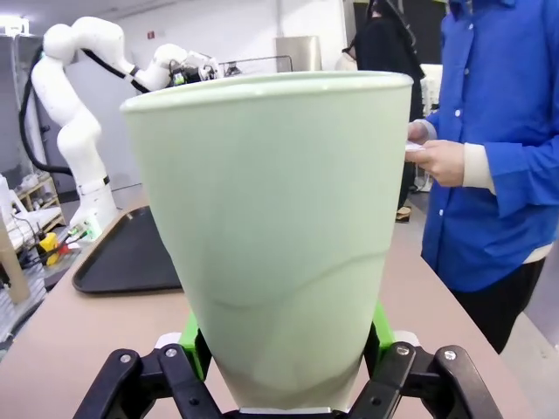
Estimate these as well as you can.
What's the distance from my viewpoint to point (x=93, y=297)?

41 cm

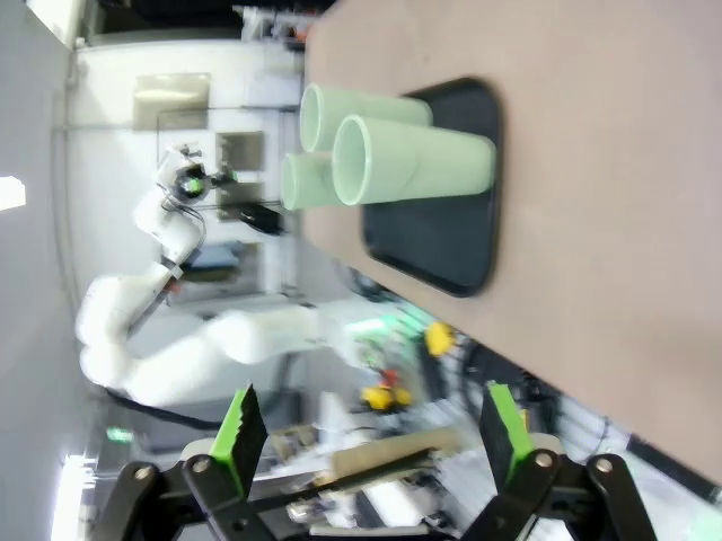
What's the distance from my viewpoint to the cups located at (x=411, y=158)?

36 cm

